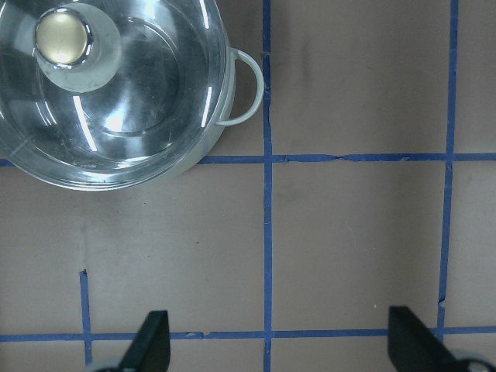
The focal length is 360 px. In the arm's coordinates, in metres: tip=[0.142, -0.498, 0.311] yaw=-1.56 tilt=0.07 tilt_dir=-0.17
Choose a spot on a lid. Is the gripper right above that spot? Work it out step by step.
Lid: pixel (148, 93)
Where the gripper would land: (256, 220)
Error right in the image: about -0.118 m
Error up in the image: about 0.154 m
Image right, in the arm's axes = (cos(yaw), sin(yaw)) = (cos(-1.56), sin(-1.56)) = (0.011, -1.000)
Image up, in the arm's axes = (-sin(yaw), cos(yaw)) = (1.000, 0.011)
Move = error right * image right + error up * image up = -0.118 * (0.011, -1.000) + 0.154 * (1.000, 0.011) = (0.153, 0.120) m
Target = tip + move = (0.142, -0.498) + (0.153, 0.120) = (0.295, -0.378) m
Distance to move = sqrt(0.153^2 + 0.120^2) = 0.194 m
Lined up (within 0.02 m)? 0.194 >= 0.02, so no
